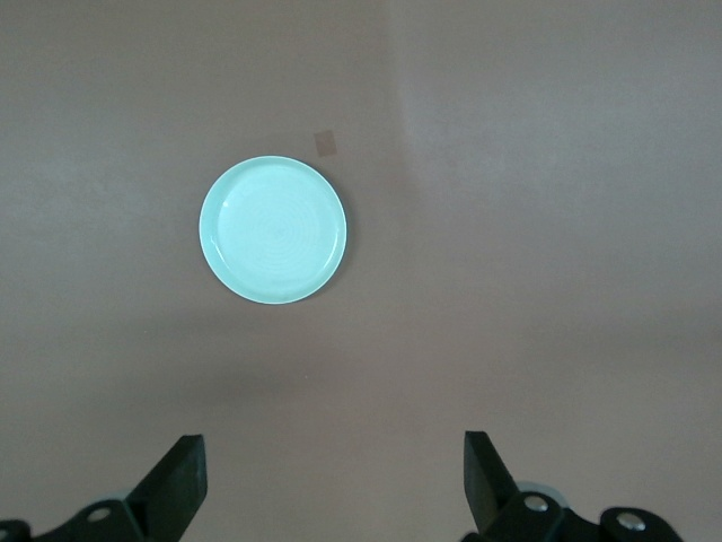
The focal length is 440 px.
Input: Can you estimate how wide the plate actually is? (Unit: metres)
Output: 0.185
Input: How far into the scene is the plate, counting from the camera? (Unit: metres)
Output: 0.561
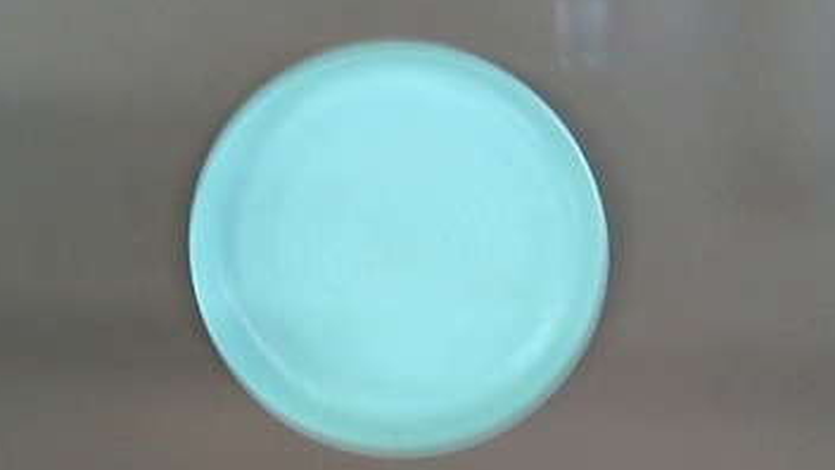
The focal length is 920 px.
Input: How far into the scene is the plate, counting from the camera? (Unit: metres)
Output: 0.423
